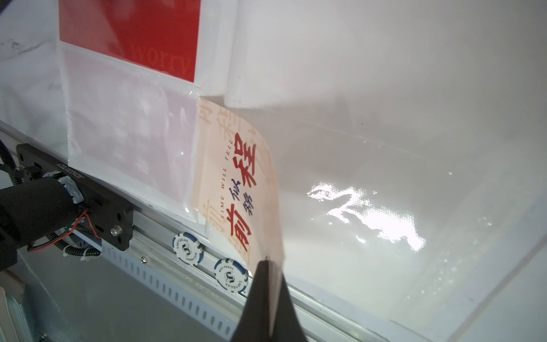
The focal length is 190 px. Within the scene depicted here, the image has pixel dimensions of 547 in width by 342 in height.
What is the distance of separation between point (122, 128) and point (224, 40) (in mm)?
129

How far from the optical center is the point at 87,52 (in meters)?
0.168

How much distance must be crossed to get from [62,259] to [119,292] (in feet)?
0.426

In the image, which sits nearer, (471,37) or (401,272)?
(471,37)

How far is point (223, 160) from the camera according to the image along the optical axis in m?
0.140

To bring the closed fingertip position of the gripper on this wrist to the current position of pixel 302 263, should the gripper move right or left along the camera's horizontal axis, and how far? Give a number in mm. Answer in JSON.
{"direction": "right", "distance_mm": 30}

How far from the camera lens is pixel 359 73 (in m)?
0.112

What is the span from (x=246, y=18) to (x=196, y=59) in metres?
0.044

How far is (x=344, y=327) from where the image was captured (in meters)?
0.173

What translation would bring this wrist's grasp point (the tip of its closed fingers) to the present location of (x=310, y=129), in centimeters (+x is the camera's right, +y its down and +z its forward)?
(2.9, -7.3, 3.4)

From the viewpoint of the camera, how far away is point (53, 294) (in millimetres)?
376

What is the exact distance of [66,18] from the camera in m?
0.167

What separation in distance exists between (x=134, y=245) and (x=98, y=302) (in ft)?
0.621

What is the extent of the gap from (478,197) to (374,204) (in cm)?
5.5

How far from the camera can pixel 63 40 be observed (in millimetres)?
176

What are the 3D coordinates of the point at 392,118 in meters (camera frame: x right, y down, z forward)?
(0.075, -0.025, 0.115)

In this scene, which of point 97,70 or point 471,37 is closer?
point 471,37

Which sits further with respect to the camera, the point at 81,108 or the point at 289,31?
the point at 81,108

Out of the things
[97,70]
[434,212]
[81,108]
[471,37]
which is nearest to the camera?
[471,37]

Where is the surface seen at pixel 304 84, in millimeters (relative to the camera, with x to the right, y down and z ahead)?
(24, -48, 122)

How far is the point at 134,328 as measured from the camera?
30.5 centimetres

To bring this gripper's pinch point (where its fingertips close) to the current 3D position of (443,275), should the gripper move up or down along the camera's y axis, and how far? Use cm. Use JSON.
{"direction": "down", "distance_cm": 2.1}

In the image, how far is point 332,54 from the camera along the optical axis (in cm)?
11.3

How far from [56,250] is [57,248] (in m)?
0.010

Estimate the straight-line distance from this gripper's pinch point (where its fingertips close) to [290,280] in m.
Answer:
0.098

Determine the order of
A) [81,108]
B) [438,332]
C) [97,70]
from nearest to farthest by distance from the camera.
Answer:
[438,332]
[97,70]
[81,108]

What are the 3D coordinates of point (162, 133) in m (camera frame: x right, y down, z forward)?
(-0.091, -0.025, 0.166)
